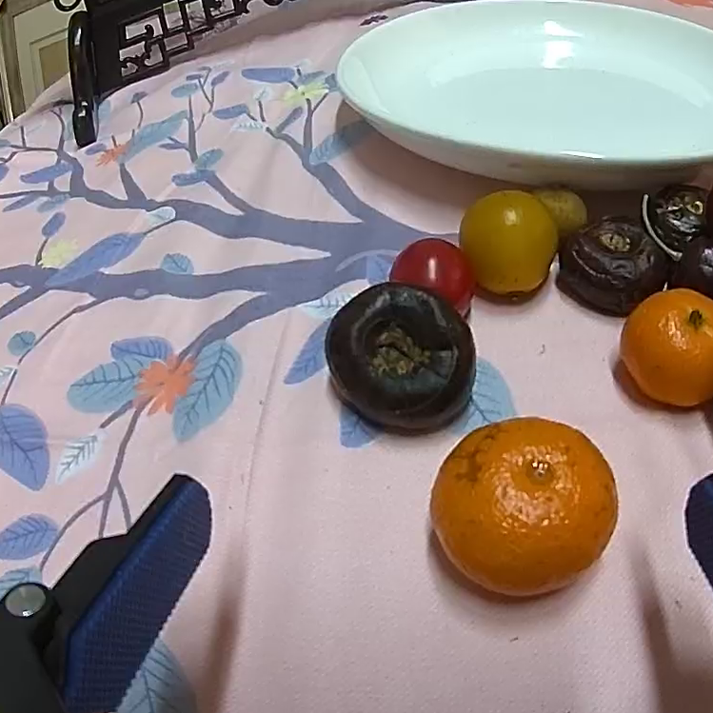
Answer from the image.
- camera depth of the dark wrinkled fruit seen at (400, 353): 0.171 m
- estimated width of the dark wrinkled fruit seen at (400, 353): 0.045 m
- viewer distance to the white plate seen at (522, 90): 0.332 m
